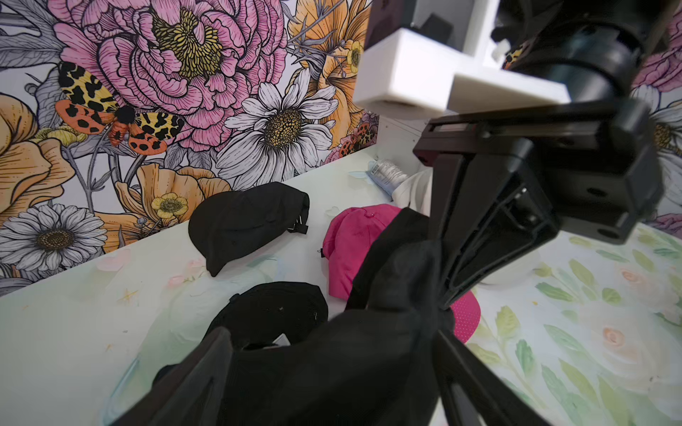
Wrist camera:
How much farther into the scene does the point at x=128, y=270 lie than the point at x=459, y=400 in meters? Roughly is fine. Leave out the unit.
0.34
How much farther into the scene does the point at x=112, y=384 lie than the point at x=546, y=35 in meters? Roughly is fine. Leave out the unit.
0.16
How much farther into the scene does the point at x=553, y=369 lie than the point at x=365, y=102 in meters? Roughly is fine. Leave out the unit.
0.20
How much distance separates the camera from the point at x=555, y=330 in meters? Roughly is fine. Leave out the unit.
0.35
Not the pixel distance, the real one: how far is the point at x=112, y=384 from the point at x=553, y=369 in meters? Roughly is fine. Leave out the unit.
0.56
